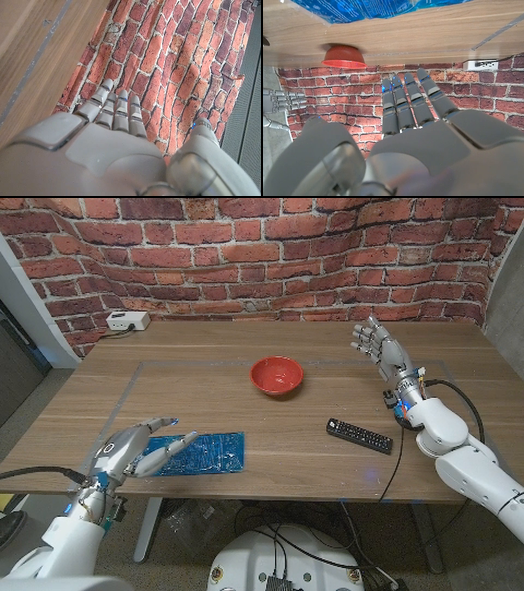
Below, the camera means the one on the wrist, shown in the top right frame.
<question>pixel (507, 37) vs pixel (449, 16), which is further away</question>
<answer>Pixel (507, 37)</answer>
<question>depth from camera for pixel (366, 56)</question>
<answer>57.0 centimetres</answer>
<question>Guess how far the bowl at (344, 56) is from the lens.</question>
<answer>38.6 centimetres</answer>
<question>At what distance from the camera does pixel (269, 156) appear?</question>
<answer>85.9 centimetres</answer>
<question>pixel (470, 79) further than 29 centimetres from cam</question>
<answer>Yes</answer>
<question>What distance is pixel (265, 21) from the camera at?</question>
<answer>25.8 centimetres</answer>
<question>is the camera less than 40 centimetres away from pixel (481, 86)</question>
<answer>No</answer>
